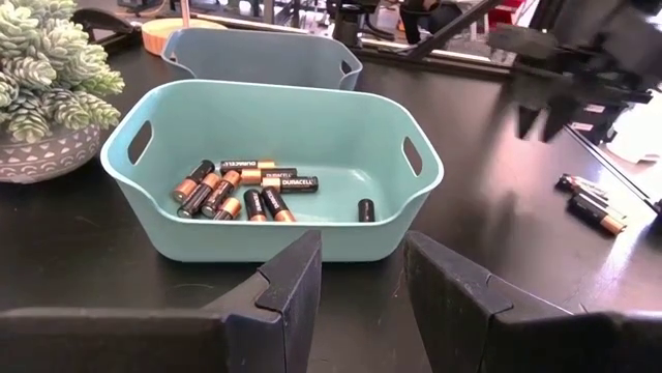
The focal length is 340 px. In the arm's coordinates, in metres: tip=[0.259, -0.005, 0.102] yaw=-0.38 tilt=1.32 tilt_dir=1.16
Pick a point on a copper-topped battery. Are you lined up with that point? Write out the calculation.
Copper-topped battery: at (203, 170)
Going straight down, the gripper lands: below the picture
Gap right in the picture ≈ -0.125 m
Gap up in the picture ≈ 0.194 m
Picture right, in the arm's axes = (cos(yaw), sin(yaw)) = (cos(-0.38), sin(-0.38)) = (0.929, -0.371)
Picture up, in the arm's axes = (-sin(yaw), cos(yaw)) = (0.371, 0.929)
Move = gap right × picture right + gap up × picture up = -0.125 × (0.929, -0.371) + 0.194 × (0.371, 0.929) = (-0.044, 0.227) m
Goal = tip + move = (0.259, -0.005) + (-0.044, 0.227) = (0.215, 0.222) m
Length of the move = √((-0.044)² + 0.227²) = 0.231 m
Lined up (within 0.02 m)? 0.231 ≥ 0.02, so no
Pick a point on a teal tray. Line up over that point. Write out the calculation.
Teal tray: at (217, 120)
Going straight down, the gripper lands: below the picture
Gap right in the picture ≈ -0.114 m
Gap up in the picture ≈ 0.218 m
Picture right, in the arm's axes = (cos(yaw), sin(yaw)) = (cos(-0.38), sin(-0.38)) = (0.929, -0.371)
Picture up, in the arm's axes = (-sin(yaw), cos(yaw)) = (0.371, 0.929)
Move = gap right × picture right + gap up × picture up = -0.114 × (0.929, -0.371) + 0.218 × (0.371, 0.929) = (-0.025, 0.245) m
Goal = tip + move = (0.259, -0.005) + (-0.025, 0.245) = (0.234, 0.240) m
Length of the move = √((-0.025)² + 0.245²) = 0.246 m
Lined up before moving (within 0.02 m)? 0.246 ≥ 0.02, so no
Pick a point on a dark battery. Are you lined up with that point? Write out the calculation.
Dark battery: at (302, 184)
Going straight down, the gripper lands: below the picture
Gap right in the picture ≈ -0.029 m
Gap up in the picture ≈ 0.186 m
Picture right, in the arm's axes = (cos(yaw), sin(yaw)) = (cos(-0.38), sin(-0.38)) = (0.929, -0.371)
Picture up, in the arm's axes = (-sin(yaw), cos(yaw)) = (0.371, 0.929)
Move = gap right × picture right + gap up × picture up = -0.029 × (0.929, -0.371) + 0.186 × (0.371, 0.929) = (0.042, 0.184) m
Goal = tip + move = (0.259, -0.005) + (0.042, 0.184) = (0.301, 0.179) m
Length of the move = √(0.042² + 0.184²) = 0.189 m
Lined up (within 0.02 m)? 0.189 ≥ 0.02, so no
